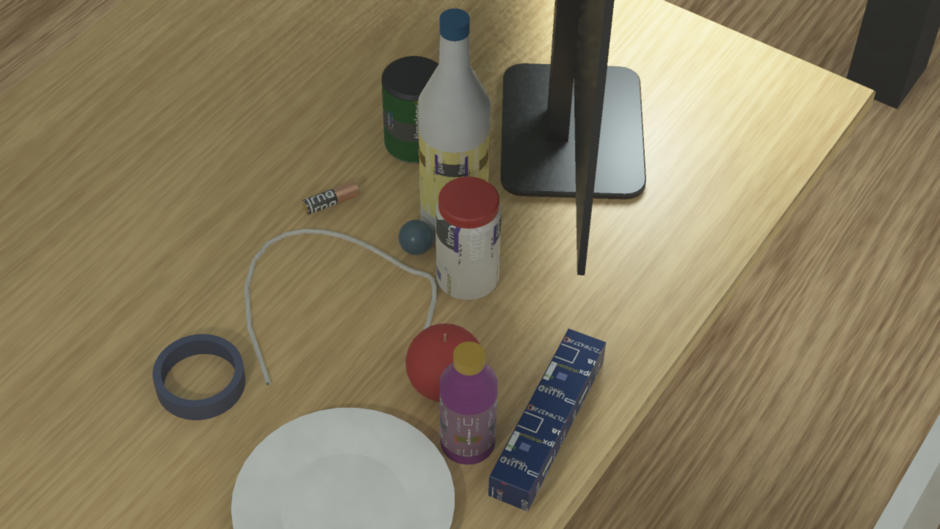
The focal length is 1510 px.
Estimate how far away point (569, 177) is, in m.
1.754
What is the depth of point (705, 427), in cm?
245.7
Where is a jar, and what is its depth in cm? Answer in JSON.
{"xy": [468, 238], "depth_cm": 156.2}
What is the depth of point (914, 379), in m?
2.523
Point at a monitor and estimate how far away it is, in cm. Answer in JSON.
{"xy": [551, 120], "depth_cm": 176.5}
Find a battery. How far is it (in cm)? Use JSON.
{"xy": [330, 198], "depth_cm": 172.1}
